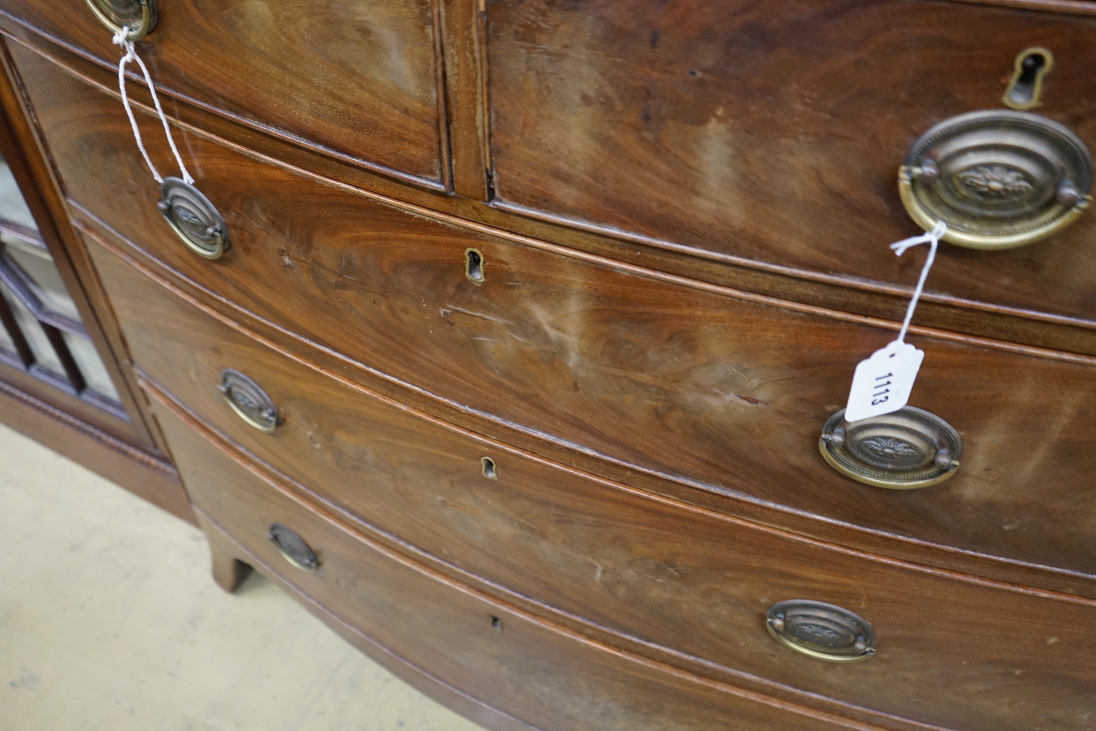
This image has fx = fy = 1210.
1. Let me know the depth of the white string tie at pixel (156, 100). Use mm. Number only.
689
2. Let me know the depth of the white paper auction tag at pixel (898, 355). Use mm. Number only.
575
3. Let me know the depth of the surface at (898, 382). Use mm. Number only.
585
